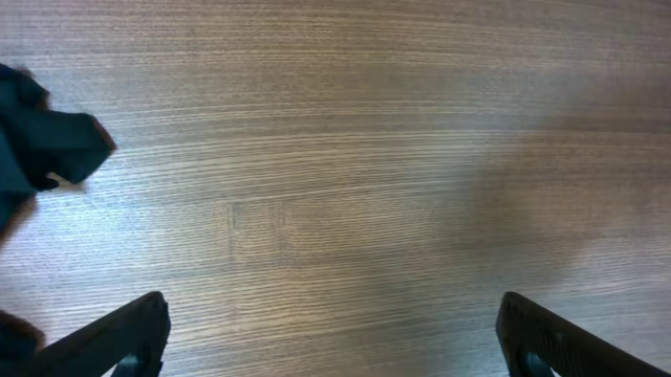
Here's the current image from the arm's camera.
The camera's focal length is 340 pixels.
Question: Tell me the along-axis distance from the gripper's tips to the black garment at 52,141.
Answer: 0.13 m

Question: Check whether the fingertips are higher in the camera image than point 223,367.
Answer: Yes

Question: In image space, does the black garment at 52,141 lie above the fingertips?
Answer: Yes

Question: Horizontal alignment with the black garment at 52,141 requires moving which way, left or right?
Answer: Left

